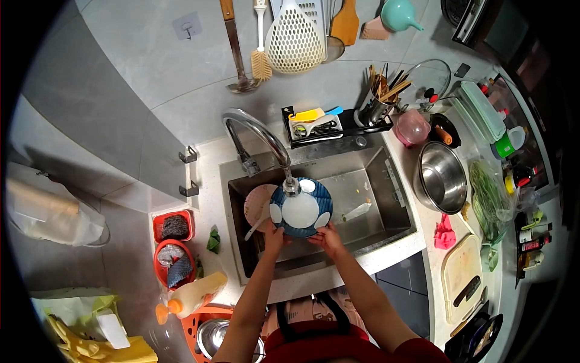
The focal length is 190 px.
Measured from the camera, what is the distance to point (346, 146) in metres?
0.696

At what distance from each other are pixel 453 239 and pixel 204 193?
3.367ft

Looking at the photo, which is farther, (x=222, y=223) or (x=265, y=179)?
(x=265, y=179)

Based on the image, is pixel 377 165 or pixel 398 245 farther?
pixel 377 165

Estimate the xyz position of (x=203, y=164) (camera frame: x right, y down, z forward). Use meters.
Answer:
(-0.342, -0.074, 0.683)

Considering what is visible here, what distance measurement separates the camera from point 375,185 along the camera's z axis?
88.1 centimetres

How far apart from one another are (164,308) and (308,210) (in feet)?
1.714

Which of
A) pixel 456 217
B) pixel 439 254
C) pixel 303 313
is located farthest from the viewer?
pixel 456 217

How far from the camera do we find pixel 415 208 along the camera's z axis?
62.2 cm

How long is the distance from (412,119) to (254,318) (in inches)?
35.52

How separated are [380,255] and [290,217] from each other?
0.347 meters

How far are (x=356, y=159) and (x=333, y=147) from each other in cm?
24.3

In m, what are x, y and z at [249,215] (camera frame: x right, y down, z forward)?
(-0.168, 0.133, 0.755)

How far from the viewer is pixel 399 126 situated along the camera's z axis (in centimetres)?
66.7

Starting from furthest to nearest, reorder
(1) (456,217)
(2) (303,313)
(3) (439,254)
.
1. (1) (456,217)
2. (3) (439,254)
3. (2) (303,313)

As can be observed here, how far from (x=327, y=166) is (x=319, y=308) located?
0.580m

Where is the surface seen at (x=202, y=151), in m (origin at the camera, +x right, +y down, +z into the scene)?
(-0.367, -0.134, 0.712)

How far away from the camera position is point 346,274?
441mm

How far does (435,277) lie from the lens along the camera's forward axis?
1.682 feet

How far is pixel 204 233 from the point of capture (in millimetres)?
593

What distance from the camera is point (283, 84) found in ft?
1.657

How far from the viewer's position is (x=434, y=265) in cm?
53.0

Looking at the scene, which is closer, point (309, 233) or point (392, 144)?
point (309, 233)
